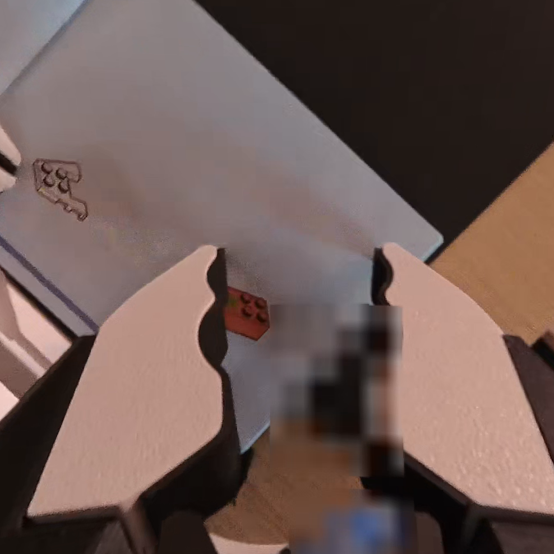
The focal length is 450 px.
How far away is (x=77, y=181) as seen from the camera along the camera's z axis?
0.144 metres

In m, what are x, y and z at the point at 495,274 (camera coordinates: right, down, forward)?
(0.068, -0.001, 0.137)

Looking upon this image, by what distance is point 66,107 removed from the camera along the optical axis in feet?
0.472

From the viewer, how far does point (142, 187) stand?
142 millimetres

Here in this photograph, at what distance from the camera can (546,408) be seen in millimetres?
74

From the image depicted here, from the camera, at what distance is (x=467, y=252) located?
0.138 metres

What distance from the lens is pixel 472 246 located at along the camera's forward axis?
0.138 m

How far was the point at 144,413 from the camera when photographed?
77mm

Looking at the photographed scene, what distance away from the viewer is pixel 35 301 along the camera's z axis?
147mm

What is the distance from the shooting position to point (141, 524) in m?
0.065

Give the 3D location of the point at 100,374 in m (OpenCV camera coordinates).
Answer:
(-0.032, 0.018, 0.085)

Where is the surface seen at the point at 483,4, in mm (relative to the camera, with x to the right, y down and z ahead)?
(64, -83, 136)
